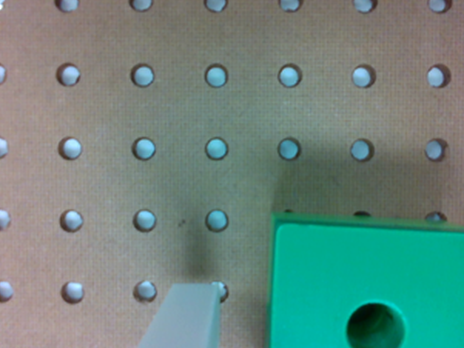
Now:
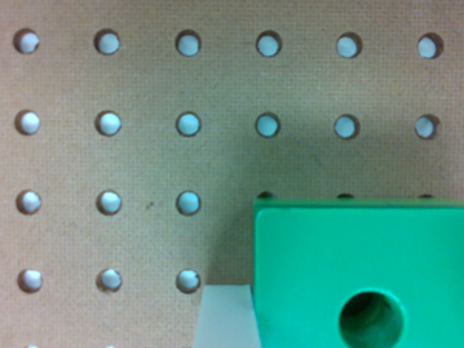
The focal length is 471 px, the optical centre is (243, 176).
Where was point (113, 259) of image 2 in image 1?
[148, 272]
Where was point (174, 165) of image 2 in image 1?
[204, 186]
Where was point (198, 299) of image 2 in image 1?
[226, 308]
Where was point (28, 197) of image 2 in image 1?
[71, 216]
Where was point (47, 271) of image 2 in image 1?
[88, 284]
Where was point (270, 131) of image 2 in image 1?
[291, 154]
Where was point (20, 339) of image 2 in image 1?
[64, 346]
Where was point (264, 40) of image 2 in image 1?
[285, 72]
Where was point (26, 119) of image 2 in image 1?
[69, 145]
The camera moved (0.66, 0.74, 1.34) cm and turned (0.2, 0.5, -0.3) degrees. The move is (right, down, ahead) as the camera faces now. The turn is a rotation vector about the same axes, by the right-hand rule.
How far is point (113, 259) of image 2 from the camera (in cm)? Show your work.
Match in image 1: (148, 272)
Lens distortion: small
Corrected for the turn = (148, 272) rotated by (-0.2, -0.5, 0.3) degrees = (143, 273)
Shift in x = 143 - 113 = 30 px
Pixels from centre = 143 - 243 = -100 px
Depth = (focal length * move right - pixels from centre * move ahead) / shift = (471 * 0.66 - (-100) * 1.34) / 30 = (310.86 - (-134)) / 30 = 444.86 / 30 = 14.8 cm
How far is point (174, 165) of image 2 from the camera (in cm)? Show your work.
Match in image 1: (204, 186)
Lens distortion: small
Corrected for the turn = (204, 186) rotated by (-0.2, -0.5, 0.3) degrees = (200, 187)
Shift in x = 200 - 174 = 26 px
Pixels from centre = 200 - 243 = -43 px
Depth = (focal length * move right - pixels from centre * move ahead) / shift = (471 * 0.66 - (-43) * 1.34) / 26 = (310.86 - (-57.62)) / 26 = 368.48 / 26 = 14.2 cm
